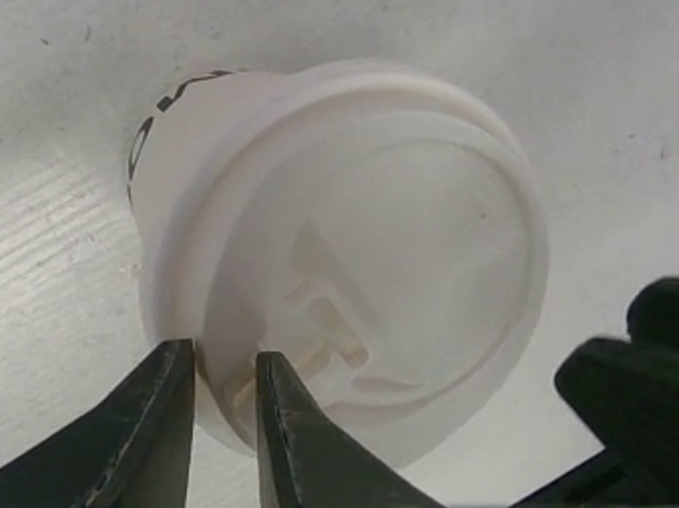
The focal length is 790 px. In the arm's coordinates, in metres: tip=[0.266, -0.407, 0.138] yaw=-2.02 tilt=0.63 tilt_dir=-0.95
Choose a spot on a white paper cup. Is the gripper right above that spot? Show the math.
White paper cup: pixel (340, 217)
Spot straight below the gripper: (222, 362)
Error right in the picture ≈ 0.023 m
Error up in the picture ≈ 0.027 m
Picture right, in the arm's axes = (cos(yaw), sin(yaw)) = (cos(-2.02), sin(-2.02)) = (-0.434, -0.901)
Picture up, in the arm's axes = (-sin(yaw), cos(yaw)) = (0.901, -0.434)
Move = error right × picture right + error up × picture up = 0.023 × (-0.434, -0.901) + 0.027 × (0.901, -0.434) = (0.014, -0.032) m
New position = tip + move = (0.266, -0.407) + (0.014, -0.032) = (0.280, -0.439) m
Distance to move = √(0.014² + (-0.032)²) = 0.035 m
Lined up (within 0.02 m)? 0.035 ≥ 0.02, so no
